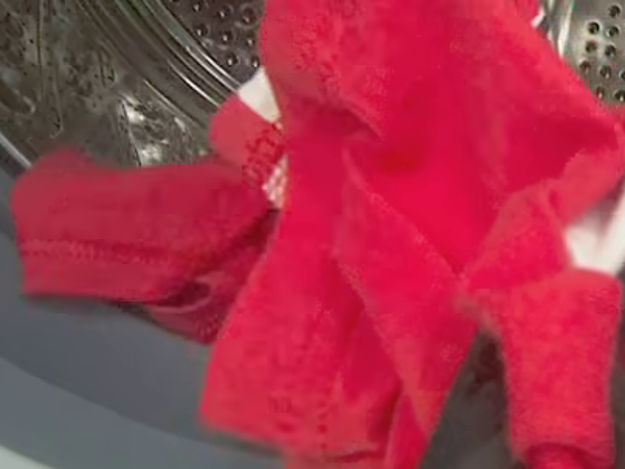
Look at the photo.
From the surface at x=203, y=326 to the surface at x=95, y=460 it is 1.9 in.
From the surface at x=24, y=452 to the surface at x=172, y=348 it is 1.8 in.
From the surface at x=104, y=350 to the surface at x=220, y=199 it is 2.2 in.
Along the camera's viewing axis, the surface at x=203, y=326 is 10.5 in out.
The distance from the camera to the surface at x=220, y=199 is 10.6 in.
In camera coordinates, the surface at x=95, y=460 has a depth of 9.6 in.
The range from the camera to the surface at x=172, y=348 is 10.3 in.
The distance from the camera to the surface at x=24, y=452 is 9.6 in.
